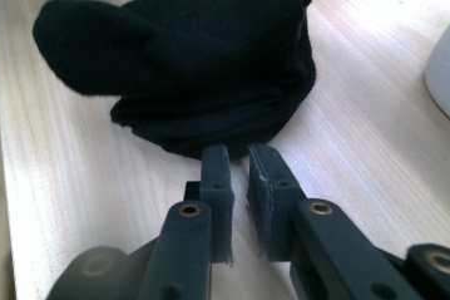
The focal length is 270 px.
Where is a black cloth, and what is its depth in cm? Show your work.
Position in the image: (203, 62)
Endpoints: (60, 79), (313, 79)
Apparent size = 313 - 60 = 253 px
Physical size ≈ 9.0 cm
Distance = focal length × physical size / apparent size = 270 × 9.0 / 253 = 9.6 cm
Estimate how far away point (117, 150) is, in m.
0.132
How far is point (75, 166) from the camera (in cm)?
13.0
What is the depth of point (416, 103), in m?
0.128
